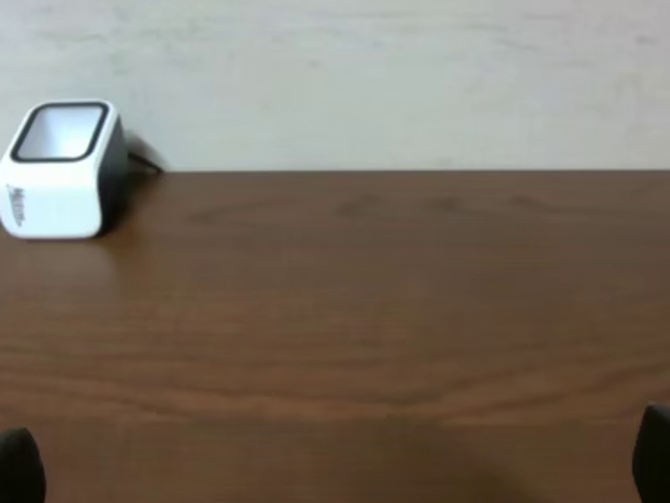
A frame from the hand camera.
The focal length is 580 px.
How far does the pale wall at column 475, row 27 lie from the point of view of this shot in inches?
21.5 inches
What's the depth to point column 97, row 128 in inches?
19.9 inches
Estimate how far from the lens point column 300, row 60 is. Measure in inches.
22.1 inches
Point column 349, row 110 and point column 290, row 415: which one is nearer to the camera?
point column 290, row 415
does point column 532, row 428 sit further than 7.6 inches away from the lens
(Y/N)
Y
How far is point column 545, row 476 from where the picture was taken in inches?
11.1 inches
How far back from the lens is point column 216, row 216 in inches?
20.6 inches
